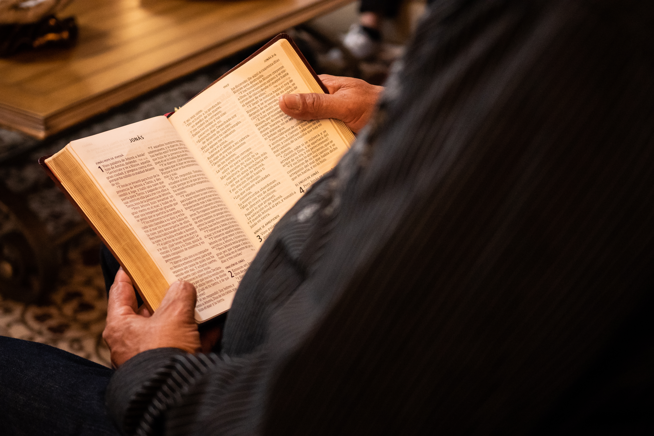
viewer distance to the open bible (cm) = 53.0
